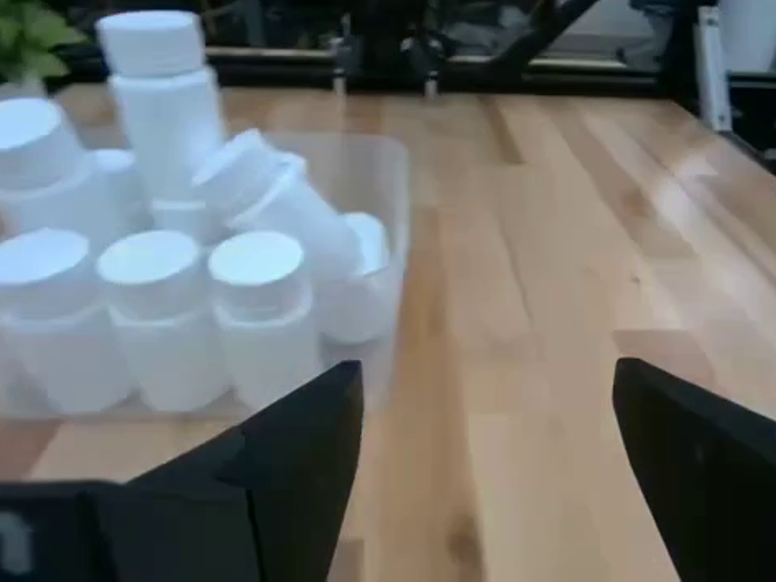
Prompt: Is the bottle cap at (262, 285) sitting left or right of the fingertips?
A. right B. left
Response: B

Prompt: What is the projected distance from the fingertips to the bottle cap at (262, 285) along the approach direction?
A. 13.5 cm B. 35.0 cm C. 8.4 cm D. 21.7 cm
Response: C

